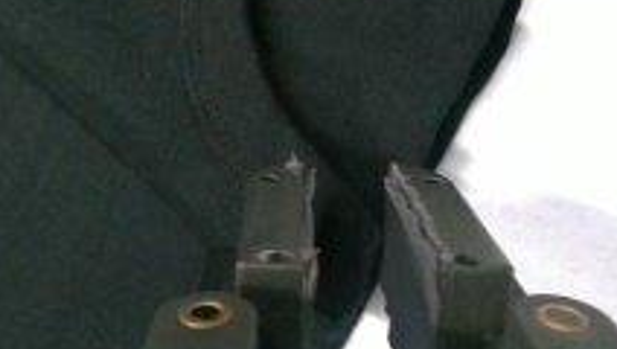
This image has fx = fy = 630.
### Find which of pixel (176, 158) and pixel (327, 196) lies farther from the camera.
pixel (176, 158)

### Checking: how far is pixel (411, 207) from my camera right now (meters)? Digits only.
0.088

### Please compare pixel (391, 210) and pixel (254, 53) and say which is nearer to the camera.
pixel (391, 210)

